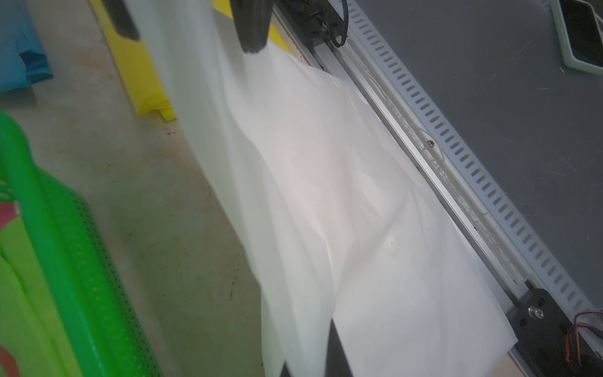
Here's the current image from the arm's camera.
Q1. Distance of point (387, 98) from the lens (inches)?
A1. 11.7 in

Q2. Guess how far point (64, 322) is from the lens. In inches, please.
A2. 4.6 in

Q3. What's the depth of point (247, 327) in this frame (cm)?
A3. 20.2 cm

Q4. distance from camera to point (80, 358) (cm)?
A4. 11.2 cm

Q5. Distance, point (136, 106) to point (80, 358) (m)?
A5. 0.223 m

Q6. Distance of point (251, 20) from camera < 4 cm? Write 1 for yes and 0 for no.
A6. 0

